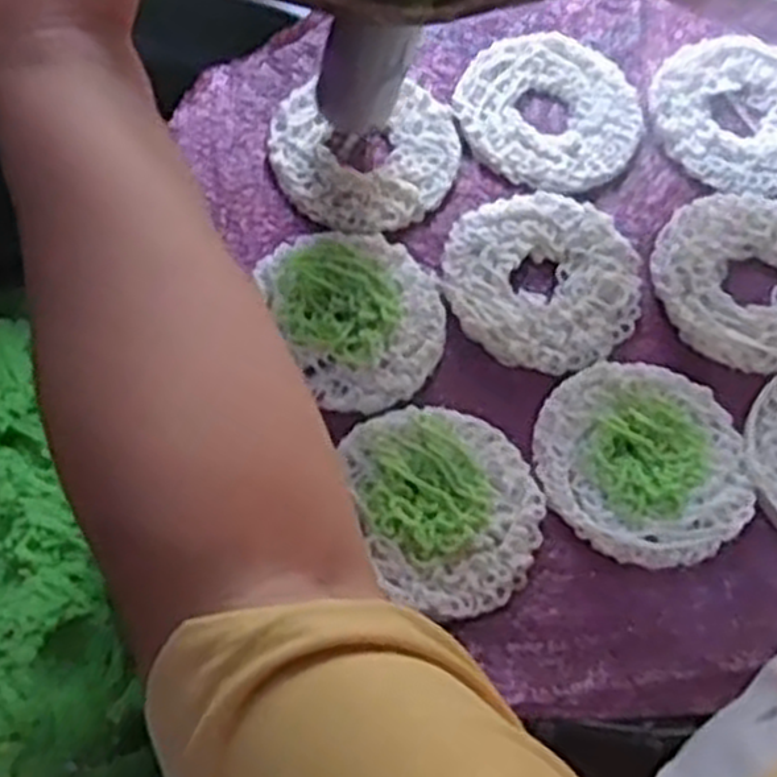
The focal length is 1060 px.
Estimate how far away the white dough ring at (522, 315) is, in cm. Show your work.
Opposite edges: (440, 284), (642, 284)
Physical size ≈ 8.3 cm
Apparent size = 642 − 440 = 202 px
Depth = focal length × physical size / apparent size = 1060 × 8.3 / 202 = 43.6 cm
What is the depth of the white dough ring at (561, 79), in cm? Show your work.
Opposite edges: (453, 113), (643, 113)
Physical size ≈ 8.4 cm
Apparent size = 643 − 453 = 190 px
Depth = focal length × physical size / apparent size = 1060 × 8.4 / 190 = 46.9 cm
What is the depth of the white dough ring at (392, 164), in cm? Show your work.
Opposite edges: (267, 157), (462, 157)
Physical size ≈ 8.4 cm
Apparent size = 462 − 267 = 195 px
Depth = focal length × physical size / apparent size = 1060 × 8.4 / 195 = 45.7 cm
